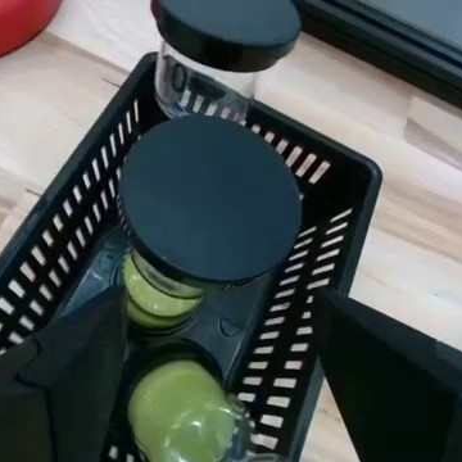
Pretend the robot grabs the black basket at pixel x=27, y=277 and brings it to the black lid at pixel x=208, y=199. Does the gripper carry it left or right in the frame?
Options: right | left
right
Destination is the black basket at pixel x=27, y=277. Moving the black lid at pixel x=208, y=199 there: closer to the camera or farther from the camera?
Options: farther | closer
farther
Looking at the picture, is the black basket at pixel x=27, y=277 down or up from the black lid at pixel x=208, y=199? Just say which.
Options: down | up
down
